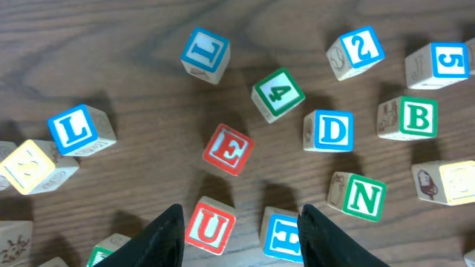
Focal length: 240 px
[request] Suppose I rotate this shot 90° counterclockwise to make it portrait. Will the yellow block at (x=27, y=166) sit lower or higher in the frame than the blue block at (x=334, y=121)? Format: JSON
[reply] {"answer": "lower"}
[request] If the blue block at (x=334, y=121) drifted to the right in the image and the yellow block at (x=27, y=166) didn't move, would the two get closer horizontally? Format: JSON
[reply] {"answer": "no"}
